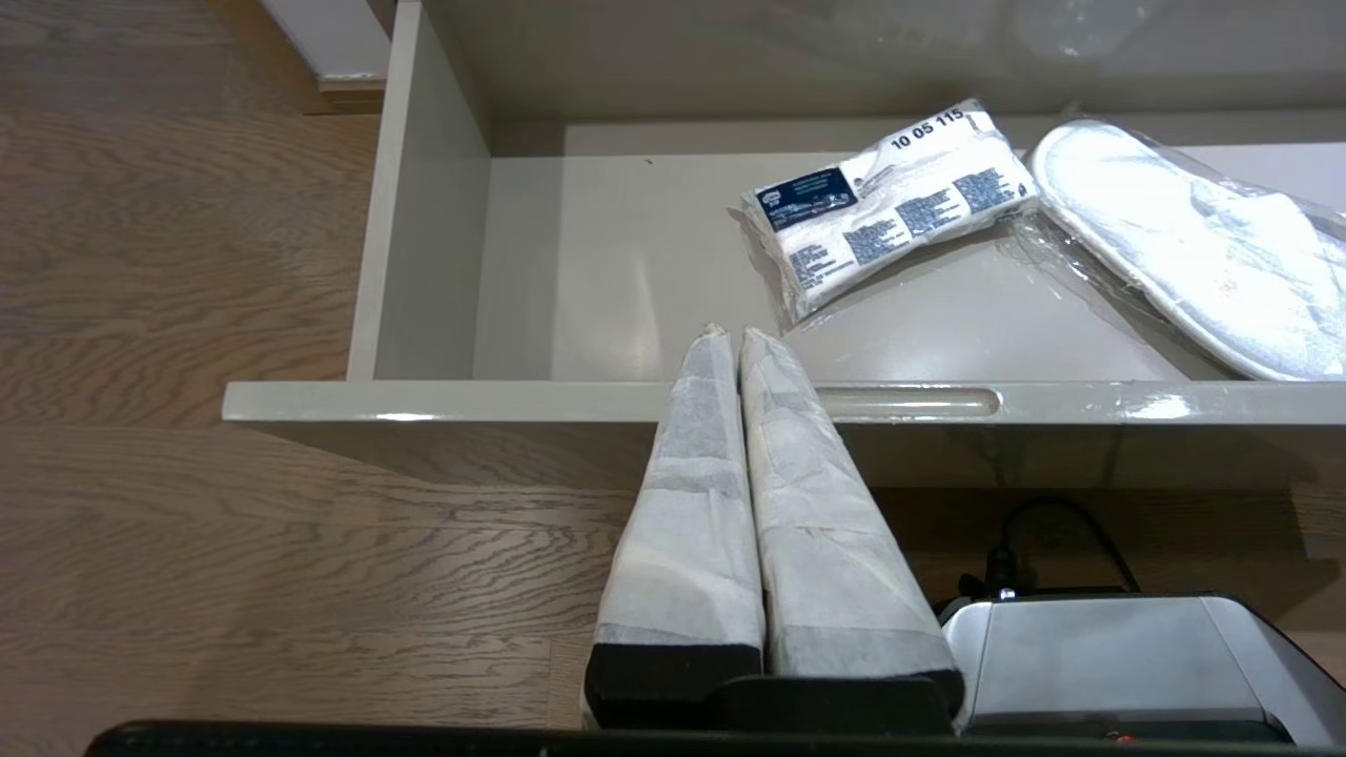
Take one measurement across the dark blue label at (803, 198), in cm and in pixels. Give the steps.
True size ≈ 6.8 cm
Edges: (765, 212), (847, 183)
Size in pixels = √((847 − 765)² + (212 − 183)²) = 87 px
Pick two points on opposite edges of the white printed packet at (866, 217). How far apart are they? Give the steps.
True size ≈ 19.3 cm
Edges: (772, 258), (1014, 154)
Size in pixels = √((1014 − 772)² + (258 − 154)²) = 263 px
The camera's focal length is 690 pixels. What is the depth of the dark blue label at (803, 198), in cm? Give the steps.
Depth = focal length × true size / size in pixels = 690 × 6.8 / 87 = 53.9 cm
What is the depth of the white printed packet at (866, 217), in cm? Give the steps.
Depth = focal length × true size / size in pixels = 690 × 19.3 / 263 = 50.6 cm
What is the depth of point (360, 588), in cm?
87.4
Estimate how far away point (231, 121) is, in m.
1.092
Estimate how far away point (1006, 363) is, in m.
0.516
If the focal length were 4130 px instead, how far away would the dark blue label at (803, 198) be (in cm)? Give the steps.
Depth = focal length × true size / size in pixels = 4130 × 6.8 / 87 = 322.8 cm
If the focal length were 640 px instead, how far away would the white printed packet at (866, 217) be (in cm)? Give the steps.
Depth = focal length × true size / size in pixels = 640 × 19.3 / 263 = 47.0 cm
